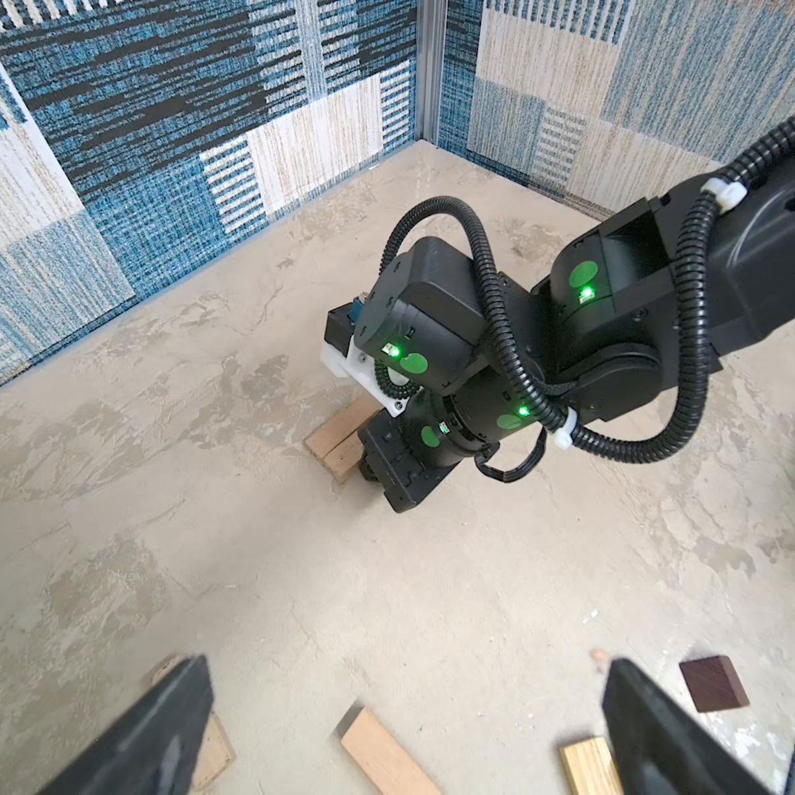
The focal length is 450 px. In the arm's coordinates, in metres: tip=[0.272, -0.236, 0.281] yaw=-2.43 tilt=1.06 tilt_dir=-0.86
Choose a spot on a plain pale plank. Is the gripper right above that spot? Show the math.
Plain pale plank: pixel (381, 757)
Where the gripper would land: (404, 688)
Error right in the picture ≈ -0.015 m
Error up in the picture ≈ -0.036 m
Picture right, in the arm's axes = (cos(yaw), sin(yaw)) = (cos(-2.43), sin(-2.43)) = (-0.757, -0.653)
Picture up, in the arm's axes = (-sin(yaw), cos(yaw)) = (0.653, -0.757)
Move = error right × picture right + error up × picture up = -0.015 × (-0.757, -0.653) + (-0.036) × (0.653, -0.757) = (-0.012, 0.037) m
Target = tip + move = (0.272, -0.236) + (-0.012, 0.037) = (0.260, -0.199) m
Distance to move = √((-0.012)² + 0.037²) = 0.039 m
Lined up (within 0.02 m)? 0.039 ≥ 0.02, so no
